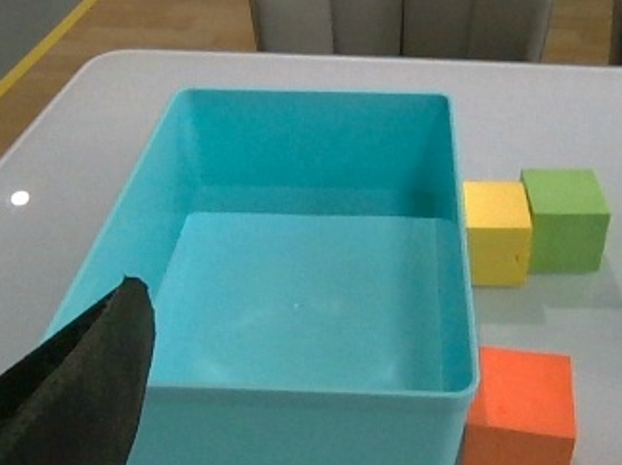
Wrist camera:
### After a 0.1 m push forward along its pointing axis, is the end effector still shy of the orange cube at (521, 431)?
yes

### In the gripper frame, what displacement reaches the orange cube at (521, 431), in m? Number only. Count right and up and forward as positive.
(0.067, -0.270, 0.204)

